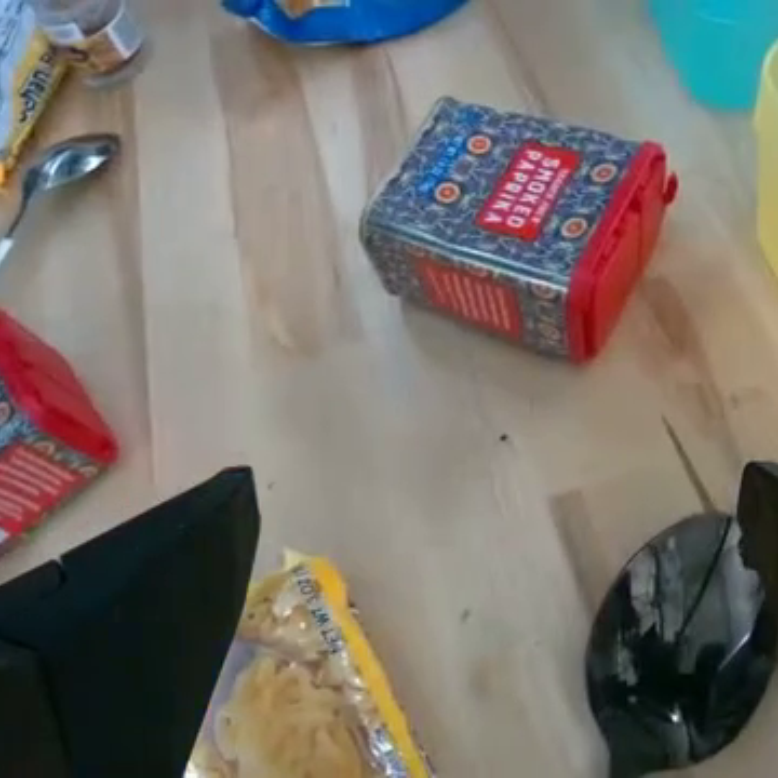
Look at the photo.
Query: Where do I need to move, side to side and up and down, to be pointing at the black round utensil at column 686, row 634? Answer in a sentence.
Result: Before approaching the black round utensil at column 686, row 634, the arm must first move 4.9 cm to the right and 6.5 cm down.
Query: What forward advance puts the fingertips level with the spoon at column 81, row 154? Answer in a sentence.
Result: Along the gripper's pointing direction, the spoon at column 81, row 154 lies ahead of the fingertips by 25.3 cm.
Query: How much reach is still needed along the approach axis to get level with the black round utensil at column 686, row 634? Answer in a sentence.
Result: The approach-axis offset between the TCP and the black round utensil at column 686, row 634 is 4.7 cm.
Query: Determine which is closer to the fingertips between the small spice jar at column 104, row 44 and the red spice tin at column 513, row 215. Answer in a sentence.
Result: The hand is nearer to either the small spice jar at column 104, row 44 or the red spice tin at column 513, row 215, and that one is the red spice tin.
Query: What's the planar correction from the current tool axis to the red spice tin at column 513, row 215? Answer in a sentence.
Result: It's 0.9 cm to the right and 2.8 cm up in the gripper's frame.
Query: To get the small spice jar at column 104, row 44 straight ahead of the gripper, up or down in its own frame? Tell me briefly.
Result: Move up.
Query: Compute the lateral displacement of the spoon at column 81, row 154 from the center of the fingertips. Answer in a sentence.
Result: Compared with the fingertips, the spoon at column 81, row 154 sits off to the side by 18.5 cm to the left.
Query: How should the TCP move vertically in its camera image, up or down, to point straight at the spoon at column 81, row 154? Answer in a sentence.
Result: Seen from the hand camera, aiming at the spoon at column 81, row 154 calls for a shift up.
